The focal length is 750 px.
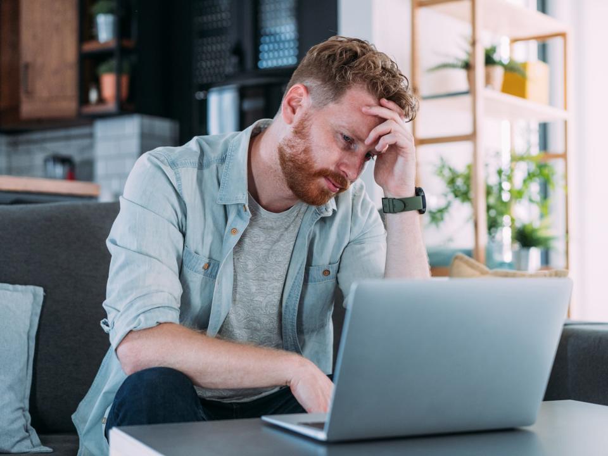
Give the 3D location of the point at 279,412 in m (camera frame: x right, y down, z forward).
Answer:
(-0.05, 0.39, 1.59)

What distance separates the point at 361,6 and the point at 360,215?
1.96 m

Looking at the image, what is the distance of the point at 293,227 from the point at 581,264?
155 inches

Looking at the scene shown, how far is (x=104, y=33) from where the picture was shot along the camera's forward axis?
4.99m

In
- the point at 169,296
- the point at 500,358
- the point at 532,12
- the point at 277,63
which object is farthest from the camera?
the point at 277,63

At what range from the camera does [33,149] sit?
19.1 ft

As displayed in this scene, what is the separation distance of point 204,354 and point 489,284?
54cm

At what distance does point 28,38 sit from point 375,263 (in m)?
4.42

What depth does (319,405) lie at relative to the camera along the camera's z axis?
3.82ft

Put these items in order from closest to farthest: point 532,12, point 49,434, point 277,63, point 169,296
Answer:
1. point 169,296
2. point 49,434
3. point 532,12
4. point 277,63

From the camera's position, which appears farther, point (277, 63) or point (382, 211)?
point (277, 63)

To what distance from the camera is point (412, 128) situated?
345cm

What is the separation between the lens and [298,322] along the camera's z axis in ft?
5.46

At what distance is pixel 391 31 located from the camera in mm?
3512

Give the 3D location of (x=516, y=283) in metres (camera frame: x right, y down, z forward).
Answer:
(0.26, 0.07, 0.91)

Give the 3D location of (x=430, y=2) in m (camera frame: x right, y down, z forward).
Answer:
(0.57, -1.02, 3.38)

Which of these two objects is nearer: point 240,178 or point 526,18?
point 240,178

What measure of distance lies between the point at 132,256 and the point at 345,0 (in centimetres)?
247

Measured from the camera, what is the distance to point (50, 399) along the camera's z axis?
1712 millimetres

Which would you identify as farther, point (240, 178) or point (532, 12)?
point (532, 12)

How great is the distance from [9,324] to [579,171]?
4.31 meters

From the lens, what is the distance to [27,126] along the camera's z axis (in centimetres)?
554

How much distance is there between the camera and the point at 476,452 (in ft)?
2.85
